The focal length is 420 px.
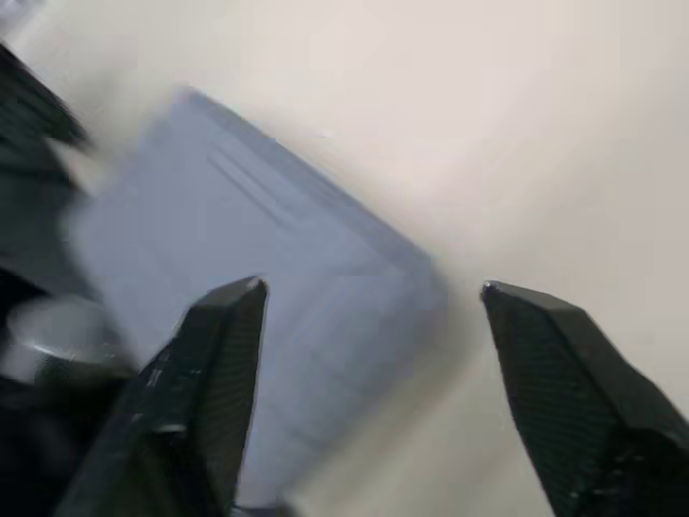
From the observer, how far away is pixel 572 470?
65 mm

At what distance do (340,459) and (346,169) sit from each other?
13.2 centimetres

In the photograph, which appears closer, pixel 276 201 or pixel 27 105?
pixel 276 201

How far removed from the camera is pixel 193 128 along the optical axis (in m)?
0.225

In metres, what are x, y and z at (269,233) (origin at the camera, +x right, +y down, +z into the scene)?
(-0.033, -0.013, 0.182)

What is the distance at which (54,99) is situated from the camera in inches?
11.01

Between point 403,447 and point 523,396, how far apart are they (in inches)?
3.97

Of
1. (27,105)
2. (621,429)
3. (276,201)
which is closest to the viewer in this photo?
(621,429)

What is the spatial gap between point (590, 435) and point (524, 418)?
0.018 m

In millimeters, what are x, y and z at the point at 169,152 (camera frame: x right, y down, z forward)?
(-96, -60, 229)

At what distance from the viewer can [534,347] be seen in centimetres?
7.5

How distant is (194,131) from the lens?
0.224m

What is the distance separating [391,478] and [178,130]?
203mm

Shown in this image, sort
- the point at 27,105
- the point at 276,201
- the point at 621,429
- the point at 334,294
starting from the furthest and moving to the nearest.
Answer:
the point at 27,105, the point at 276,201, the point at 334,294, the point at 621,429

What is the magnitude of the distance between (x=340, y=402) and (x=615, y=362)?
0.109m

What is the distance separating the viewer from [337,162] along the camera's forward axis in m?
0.210

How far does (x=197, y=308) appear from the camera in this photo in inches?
3.00

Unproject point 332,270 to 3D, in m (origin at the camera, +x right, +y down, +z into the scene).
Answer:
(-0.005, 0.003, 0.162)

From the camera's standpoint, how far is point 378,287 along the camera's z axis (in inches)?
6.02

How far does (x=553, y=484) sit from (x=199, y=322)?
0.065 meters

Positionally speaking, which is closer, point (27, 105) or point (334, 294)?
point (334, 294)

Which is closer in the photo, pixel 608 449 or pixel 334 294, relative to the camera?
pixel 608 449

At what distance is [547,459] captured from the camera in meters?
0.071
